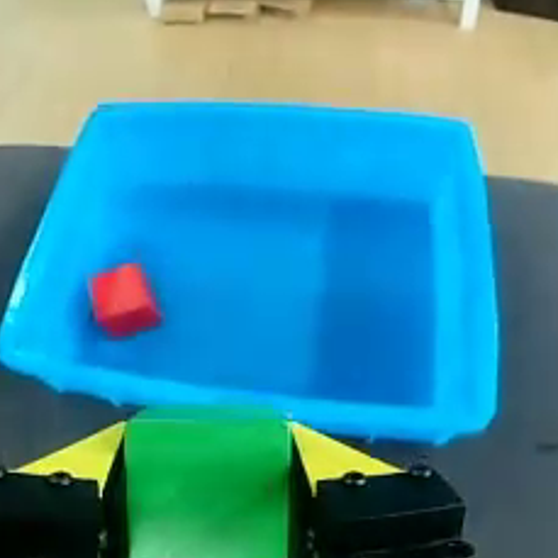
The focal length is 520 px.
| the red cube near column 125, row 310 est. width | 3 cm |
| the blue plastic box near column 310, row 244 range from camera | 31 cm |
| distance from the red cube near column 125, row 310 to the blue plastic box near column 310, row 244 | 12 cm |
